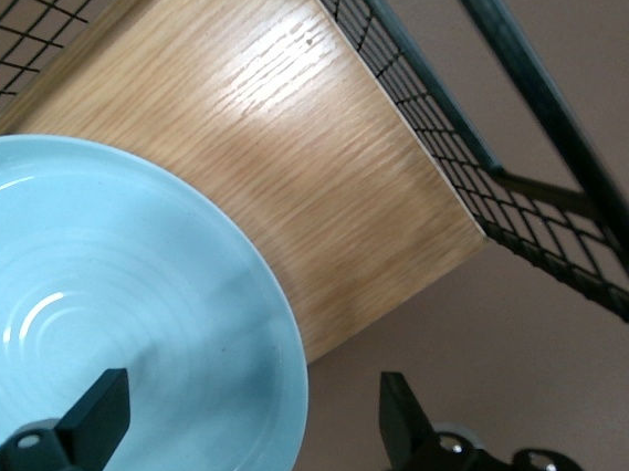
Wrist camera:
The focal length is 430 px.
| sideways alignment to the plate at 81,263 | Left by 7 centimeters. |
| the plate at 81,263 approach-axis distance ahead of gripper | 1 centimeter. |
